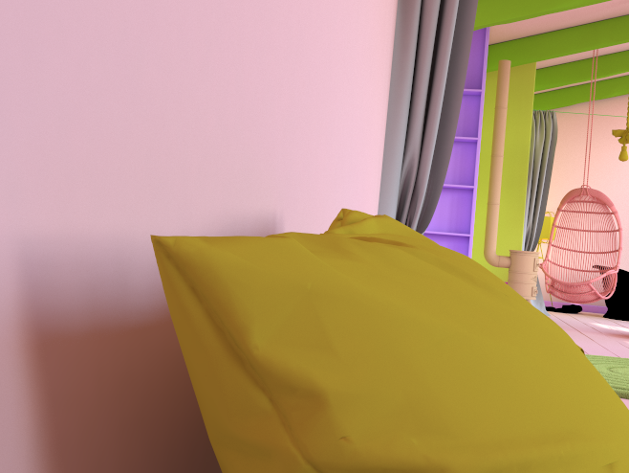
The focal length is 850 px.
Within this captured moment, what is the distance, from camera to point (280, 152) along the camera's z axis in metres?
1.60

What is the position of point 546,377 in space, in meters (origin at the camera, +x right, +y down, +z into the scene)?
(0.21, 0.13, 0.79)

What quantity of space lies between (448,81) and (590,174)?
10.2 metres

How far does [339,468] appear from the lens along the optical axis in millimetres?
641

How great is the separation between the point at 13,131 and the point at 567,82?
11.5 meters

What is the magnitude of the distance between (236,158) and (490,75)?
9.64 meters

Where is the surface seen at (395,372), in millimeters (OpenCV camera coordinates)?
(62, 105, 662)

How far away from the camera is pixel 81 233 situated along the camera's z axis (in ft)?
2.51

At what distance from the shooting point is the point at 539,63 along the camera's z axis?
1108 cm

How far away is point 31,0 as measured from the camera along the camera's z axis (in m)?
0.64

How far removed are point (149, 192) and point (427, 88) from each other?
10.1ft

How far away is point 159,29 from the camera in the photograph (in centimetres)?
91

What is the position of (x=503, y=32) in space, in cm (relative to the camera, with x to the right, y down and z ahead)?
(199, -216, 905)

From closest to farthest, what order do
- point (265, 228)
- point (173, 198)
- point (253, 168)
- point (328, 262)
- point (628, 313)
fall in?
point (328, 262), point (173, 198), point (253, 168), point (265, 228), point (628, 313)

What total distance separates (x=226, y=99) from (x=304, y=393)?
0.66 metres

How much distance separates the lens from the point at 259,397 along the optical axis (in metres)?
0.64

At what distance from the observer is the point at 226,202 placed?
125 centimetres

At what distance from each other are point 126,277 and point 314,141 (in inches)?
45.0

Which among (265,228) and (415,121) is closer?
(265,228)

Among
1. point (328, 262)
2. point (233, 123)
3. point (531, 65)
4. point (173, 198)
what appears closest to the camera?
point (328, 262)

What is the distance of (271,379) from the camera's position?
63cm

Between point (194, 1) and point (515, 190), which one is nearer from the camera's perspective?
point (194, 1)

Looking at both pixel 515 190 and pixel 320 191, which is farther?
pixel 515 190
